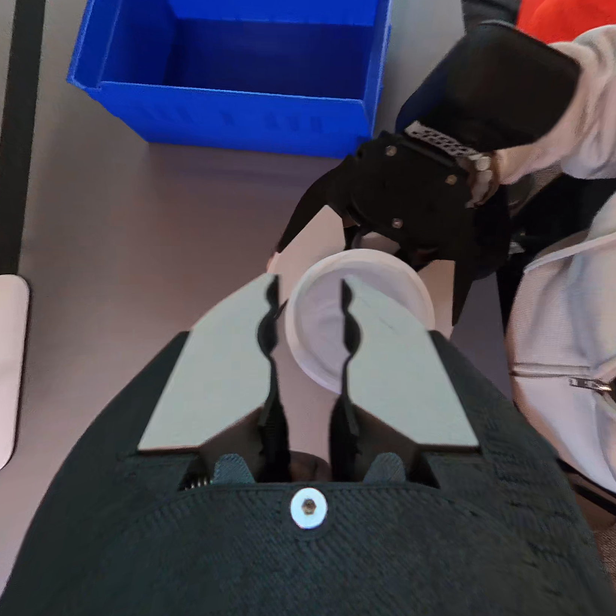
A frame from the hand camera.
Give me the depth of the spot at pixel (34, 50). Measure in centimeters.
about 41.9 cm

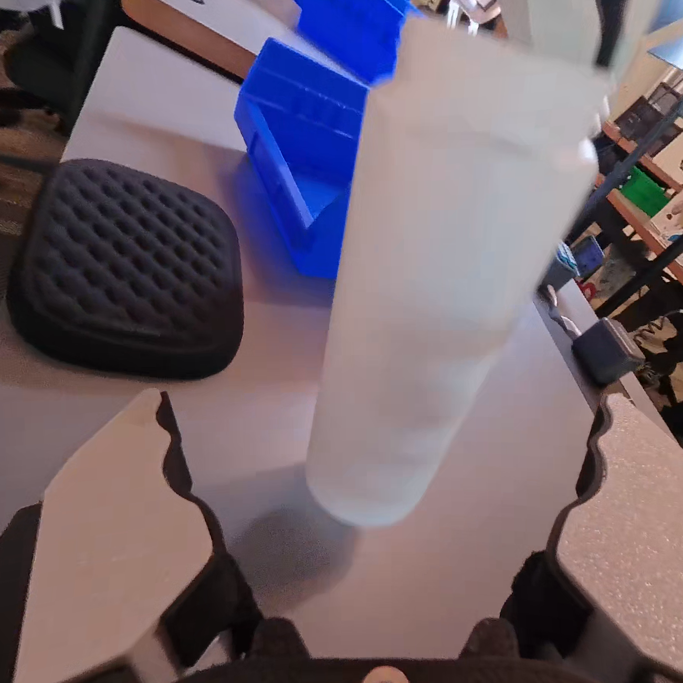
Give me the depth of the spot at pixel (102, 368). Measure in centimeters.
about 25.4 cm

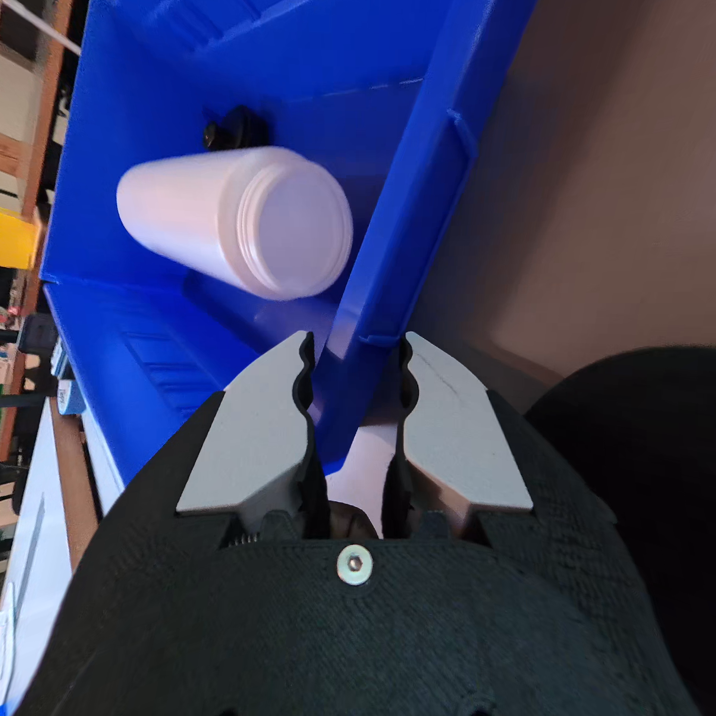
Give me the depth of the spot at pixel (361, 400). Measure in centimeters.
about 13.1 cm

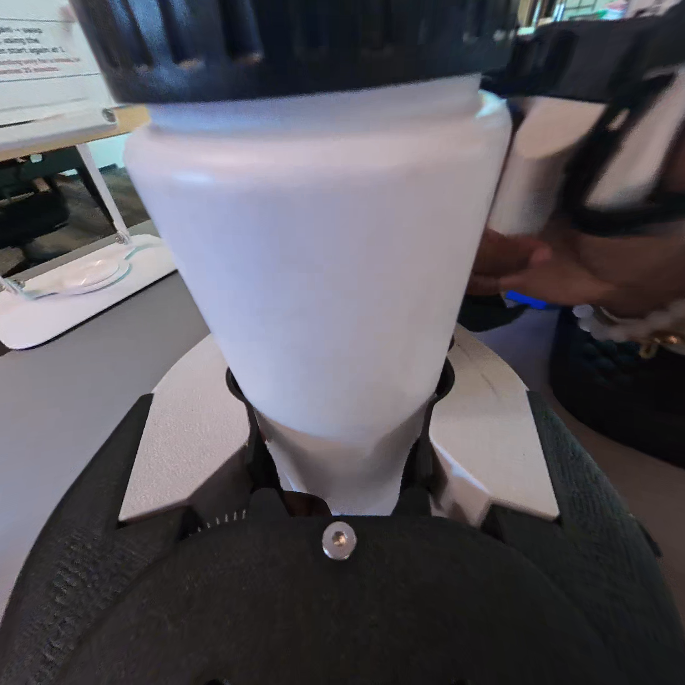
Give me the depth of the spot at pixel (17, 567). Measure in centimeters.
about 16.2 cm

